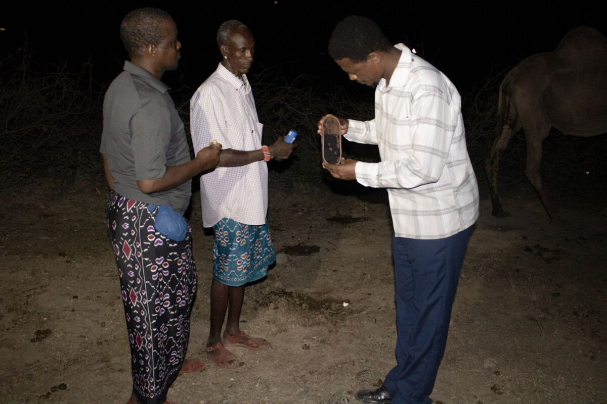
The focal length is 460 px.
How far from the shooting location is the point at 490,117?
22.6 ft

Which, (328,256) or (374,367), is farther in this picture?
(328,256)

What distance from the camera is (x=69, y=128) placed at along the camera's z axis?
249 inches

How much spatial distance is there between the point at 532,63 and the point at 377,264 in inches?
128

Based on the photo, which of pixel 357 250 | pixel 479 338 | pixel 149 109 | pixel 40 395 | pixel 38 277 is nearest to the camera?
pixel 149 109

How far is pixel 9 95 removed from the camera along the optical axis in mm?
5793

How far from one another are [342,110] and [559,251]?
3.47 metres

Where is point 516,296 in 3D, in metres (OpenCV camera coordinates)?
(1.74, 0.77, 3.80)

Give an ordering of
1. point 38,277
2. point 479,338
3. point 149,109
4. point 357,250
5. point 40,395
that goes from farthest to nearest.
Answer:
point 357,250 → point 38,277 → point 479,338 → point 40,395 → point 149,109

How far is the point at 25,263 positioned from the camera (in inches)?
165

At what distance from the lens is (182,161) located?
2.15 m

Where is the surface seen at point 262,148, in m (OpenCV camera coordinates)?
(-0.24, -0.31, 2.68)

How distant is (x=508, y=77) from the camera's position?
5.60m

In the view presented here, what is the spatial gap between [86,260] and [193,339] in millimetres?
1722

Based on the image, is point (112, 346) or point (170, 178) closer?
point (170, 178)

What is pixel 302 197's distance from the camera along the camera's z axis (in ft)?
21.2

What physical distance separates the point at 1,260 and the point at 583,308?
4984 mm

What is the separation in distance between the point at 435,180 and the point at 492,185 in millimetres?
4234

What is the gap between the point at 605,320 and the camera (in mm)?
3463

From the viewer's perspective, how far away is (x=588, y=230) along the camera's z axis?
207 inches

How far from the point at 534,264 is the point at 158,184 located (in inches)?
149

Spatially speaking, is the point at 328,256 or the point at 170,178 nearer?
the point at 170,178

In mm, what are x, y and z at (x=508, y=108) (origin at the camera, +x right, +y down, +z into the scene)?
(2505, -1149, 5676)
